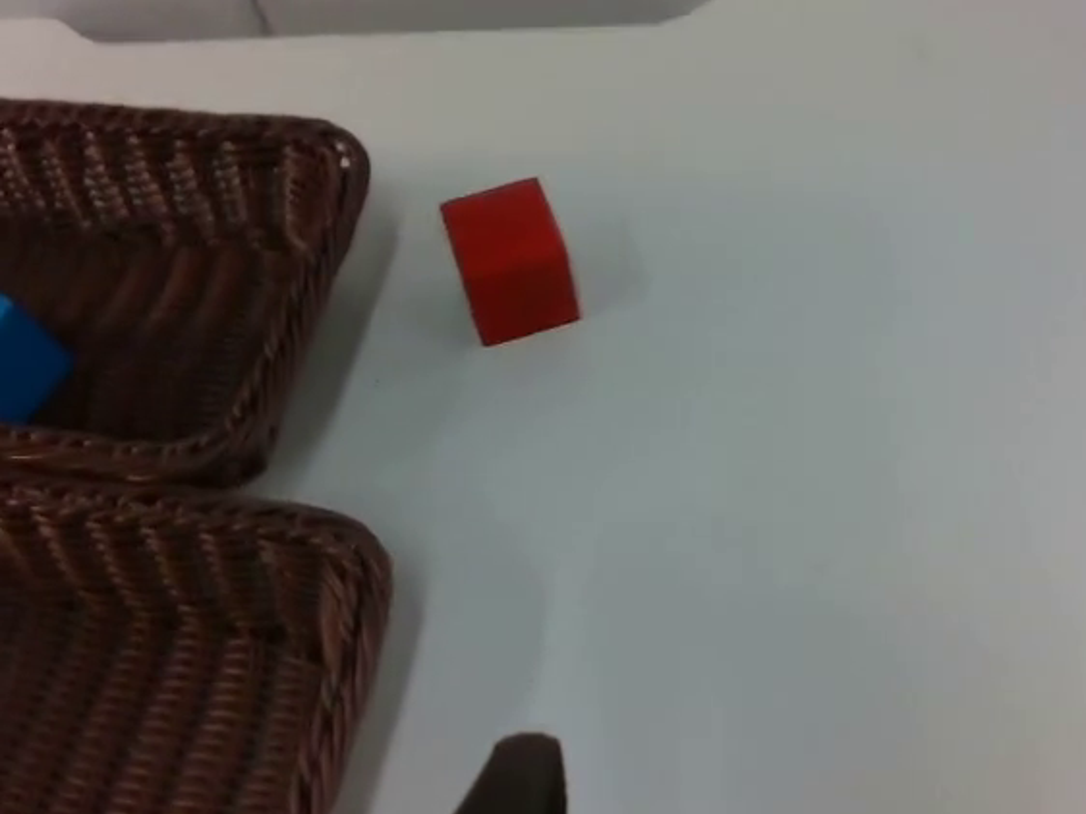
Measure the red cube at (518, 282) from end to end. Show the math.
Actual size ≈ 6.7 cm
Opposite edges: (491, 190), (534, 333)
Size in the image = √((534 − 491)² + (333 − 190)²) = 149 px
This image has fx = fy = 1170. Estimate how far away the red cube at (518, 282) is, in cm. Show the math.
Distance from the camera = focal length × actual size / size in the image = 1170 × 6.7 / 149 = 52.6 cm
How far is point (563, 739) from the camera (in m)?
0.44
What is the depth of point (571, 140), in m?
0.62
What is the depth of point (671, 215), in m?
0.59
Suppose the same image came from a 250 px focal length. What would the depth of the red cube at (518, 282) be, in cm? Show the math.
Distance from the camera = focal length × actual size / size in the image = 250 × 6.7 / 149 = 11.2 cm
